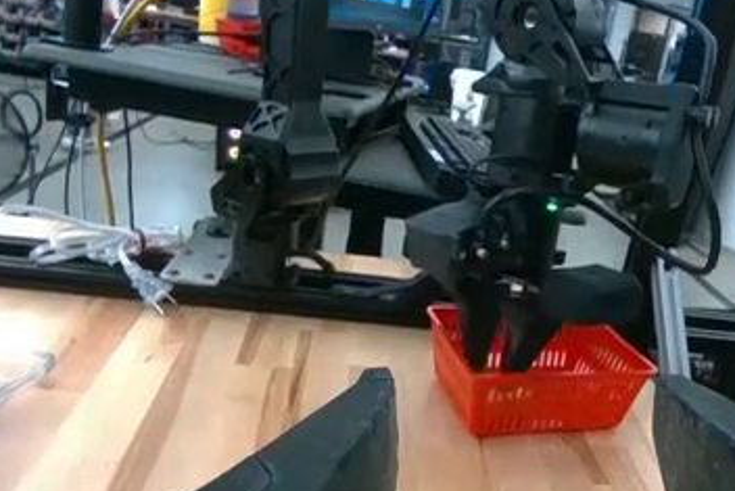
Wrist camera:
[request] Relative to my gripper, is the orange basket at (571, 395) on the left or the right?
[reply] The answer is right.
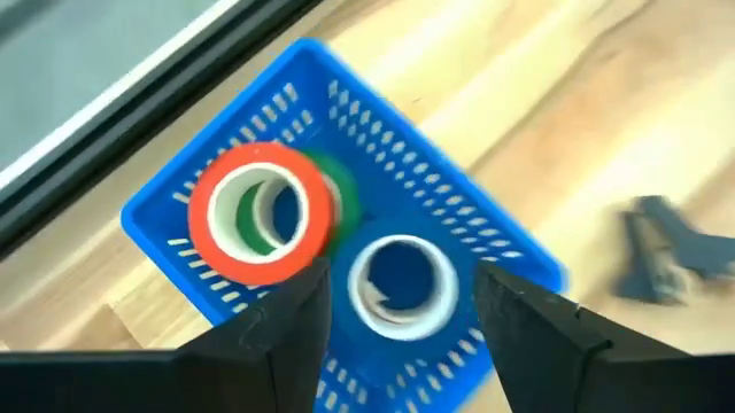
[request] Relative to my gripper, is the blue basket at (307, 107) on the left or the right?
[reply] The answer is left.
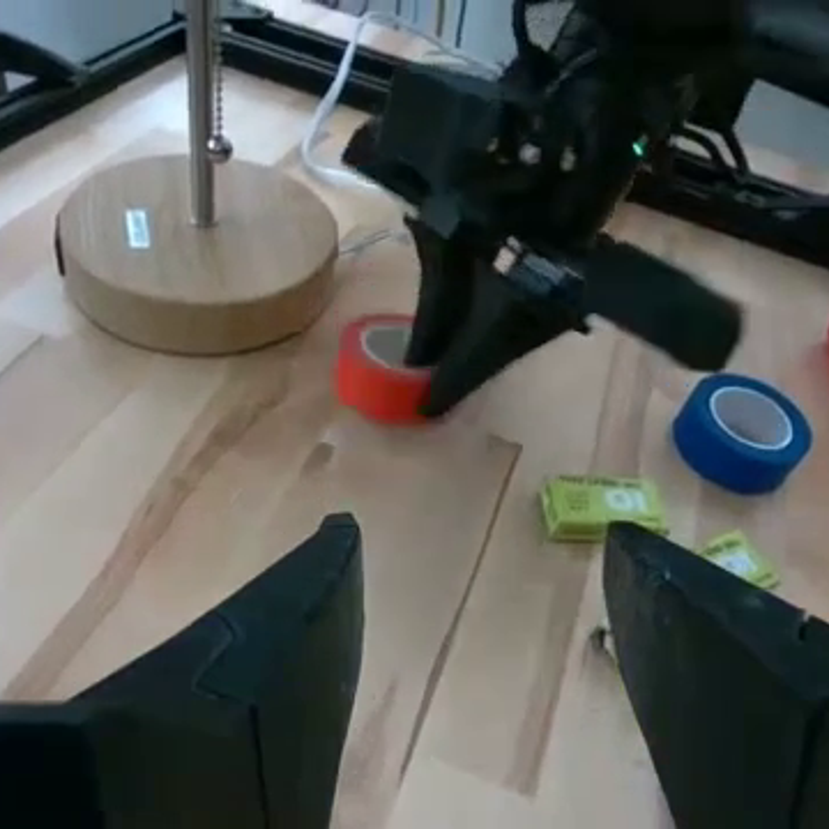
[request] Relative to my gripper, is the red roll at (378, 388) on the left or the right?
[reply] The answer is left.
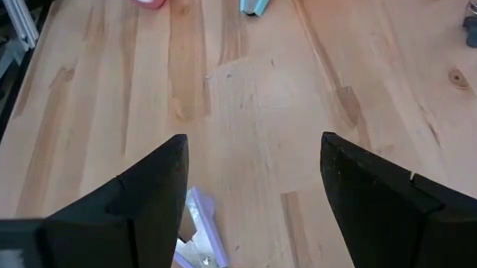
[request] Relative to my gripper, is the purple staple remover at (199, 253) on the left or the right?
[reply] The answer is left.
